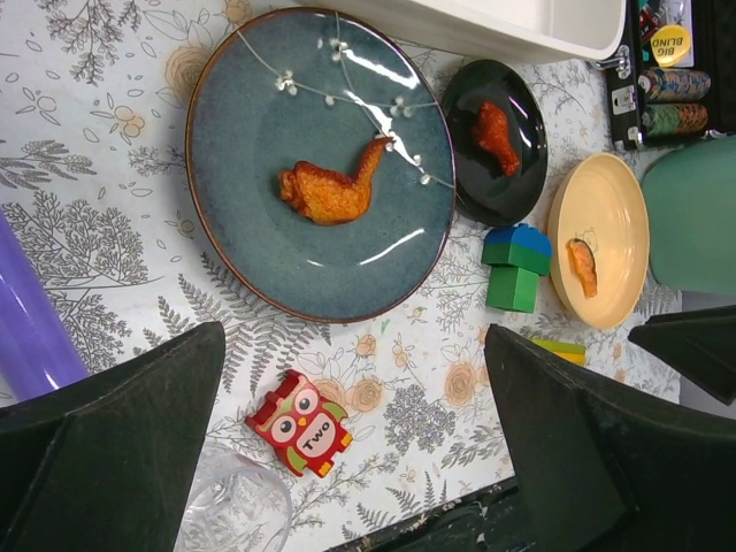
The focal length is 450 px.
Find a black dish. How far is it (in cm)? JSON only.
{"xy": [495, 198], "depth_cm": 42.3}
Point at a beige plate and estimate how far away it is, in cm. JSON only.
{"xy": [599, 207], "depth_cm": 53.9}
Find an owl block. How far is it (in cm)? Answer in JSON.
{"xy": [297, 420], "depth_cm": 30.4}
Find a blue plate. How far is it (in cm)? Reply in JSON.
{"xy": [307, 83], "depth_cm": 31.0}
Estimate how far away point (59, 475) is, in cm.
6.9
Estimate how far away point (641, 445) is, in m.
0.067
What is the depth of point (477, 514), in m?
0.441
